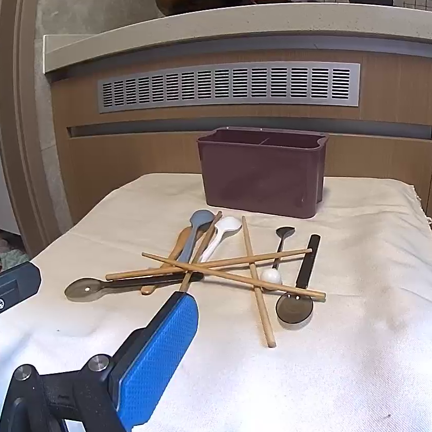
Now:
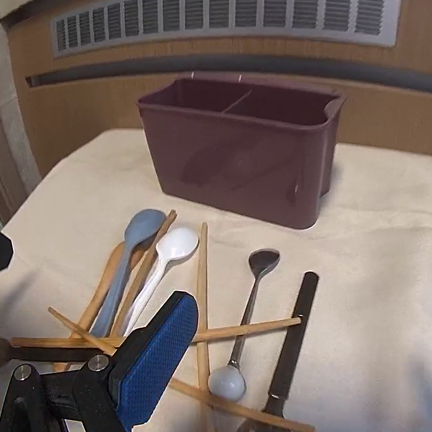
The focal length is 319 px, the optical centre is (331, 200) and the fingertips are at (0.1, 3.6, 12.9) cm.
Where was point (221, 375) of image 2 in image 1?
[268, 271]
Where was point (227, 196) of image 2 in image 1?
[255, 204]
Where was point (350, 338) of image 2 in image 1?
[342, 261]
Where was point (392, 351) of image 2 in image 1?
[368, 263]
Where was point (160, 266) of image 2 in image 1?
[218, 234]
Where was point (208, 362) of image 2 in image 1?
[257, 271]
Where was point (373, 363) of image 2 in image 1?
[357, 269]
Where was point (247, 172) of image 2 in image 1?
[267, 191]
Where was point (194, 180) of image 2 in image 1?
[230, 197]
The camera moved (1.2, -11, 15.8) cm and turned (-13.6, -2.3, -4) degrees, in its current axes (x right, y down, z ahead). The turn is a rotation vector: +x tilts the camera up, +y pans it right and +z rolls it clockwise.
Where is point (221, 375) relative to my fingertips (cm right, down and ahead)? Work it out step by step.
Same point in image 1: (268, 271)
Lens distortion: too large to triangulate
Estimated depth ≈ 16.4 cm
Right of the camera ≈ -6.7 cm
Down from the camera ≈ 10.6 cm
Offset = (right, down, depth) − fingertips = (-6.7, 10.6, 16.4) − (0.1, 3.6, 12.9) = (-6.8, 7.0, 3.5) cm
Between the fingers? no
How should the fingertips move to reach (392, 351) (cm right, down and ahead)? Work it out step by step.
Same point in image 1: (368, 263)
Lens distortion: too large to triangulate
Estimated depth ≈ 18.9 cm
Right of the camera ≈ 4.0 cm
Down from the camera ≈ 9.9 cm
Offset = (right, down, depth) − fingertips = (4.0, 9.9, 18.9) − (0.1, 3.6, 12.9) = (3.9, 6.3, 6.0) cm
Between the fingers? no
